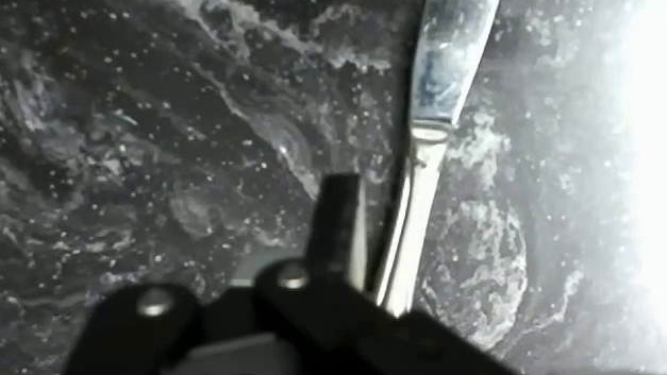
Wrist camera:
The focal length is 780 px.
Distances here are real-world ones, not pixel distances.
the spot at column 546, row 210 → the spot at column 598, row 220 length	1.9 cm.
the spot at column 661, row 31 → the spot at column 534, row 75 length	4.3 cm.
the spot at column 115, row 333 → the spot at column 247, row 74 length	12.7 cm.
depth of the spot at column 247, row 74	22.3 cm.
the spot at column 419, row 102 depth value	22.6 cm.
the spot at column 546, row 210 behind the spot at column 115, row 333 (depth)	14.2 cm.
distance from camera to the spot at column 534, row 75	23.1 cm.
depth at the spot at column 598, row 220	25.2 cm.
